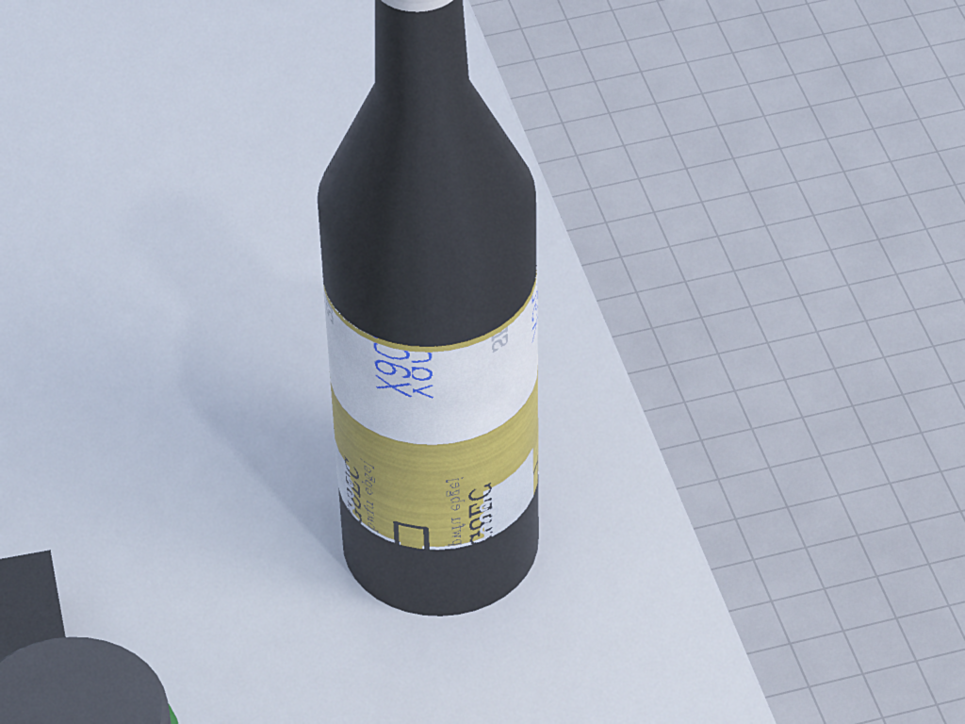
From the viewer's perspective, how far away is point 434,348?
3.864 ft

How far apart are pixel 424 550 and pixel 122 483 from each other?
0.473ft

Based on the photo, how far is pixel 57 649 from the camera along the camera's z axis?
3.572ft

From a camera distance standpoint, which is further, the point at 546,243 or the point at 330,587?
the point at 546,243

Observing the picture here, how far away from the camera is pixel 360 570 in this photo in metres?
1.291

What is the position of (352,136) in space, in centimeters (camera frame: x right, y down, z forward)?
(-4.4, -7.6, 115.1)

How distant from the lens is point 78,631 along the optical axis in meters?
1.286

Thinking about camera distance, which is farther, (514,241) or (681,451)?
(681,451)

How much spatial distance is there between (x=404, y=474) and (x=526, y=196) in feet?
0.406

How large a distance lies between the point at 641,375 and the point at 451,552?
1.068m

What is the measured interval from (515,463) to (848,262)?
3.862 feet

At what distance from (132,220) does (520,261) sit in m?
0.309

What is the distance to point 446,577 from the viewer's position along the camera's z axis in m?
1.271

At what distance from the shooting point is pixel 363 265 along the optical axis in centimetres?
115.7

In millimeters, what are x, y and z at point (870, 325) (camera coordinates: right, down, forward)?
(268, -25, 2348)

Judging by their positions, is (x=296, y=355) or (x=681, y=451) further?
(x=681, y=451)

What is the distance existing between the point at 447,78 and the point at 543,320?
11.21 inches

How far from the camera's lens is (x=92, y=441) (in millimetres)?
1350

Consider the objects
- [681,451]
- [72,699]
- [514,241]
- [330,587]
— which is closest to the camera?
[72,699]

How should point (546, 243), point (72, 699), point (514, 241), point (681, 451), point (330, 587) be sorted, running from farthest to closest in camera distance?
1. point (681, 451)
2. point (546, 243)
3. point (330, 587)
4. point (514, 241)
5. point (72, 699)

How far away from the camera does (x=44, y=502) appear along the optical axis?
1329mm

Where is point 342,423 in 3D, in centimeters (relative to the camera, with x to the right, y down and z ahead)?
(-5.1, 2.2, 123.6)

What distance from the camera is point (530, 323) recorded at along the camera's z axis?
1.204 metres
